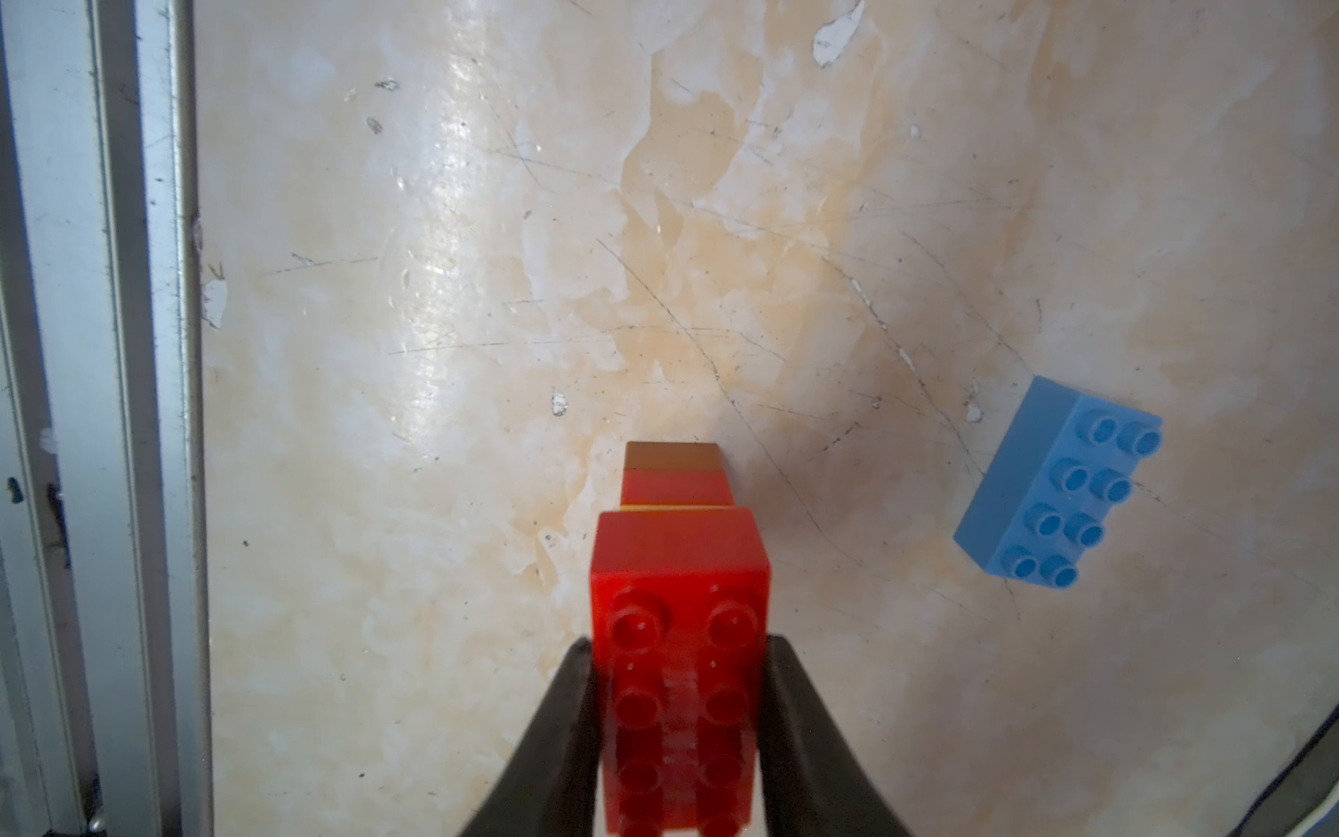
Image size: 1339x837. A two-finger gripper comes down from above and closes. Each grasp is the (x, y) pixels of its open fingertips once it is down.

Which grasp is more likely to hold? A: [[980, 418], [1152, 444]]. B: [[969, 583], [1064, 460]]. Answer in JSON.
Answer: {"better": "A", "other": "finger_hits_object"}

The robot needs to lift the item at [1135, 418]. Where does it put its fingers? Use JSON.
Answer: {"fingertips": [[925, 527], [1168, 420]]}

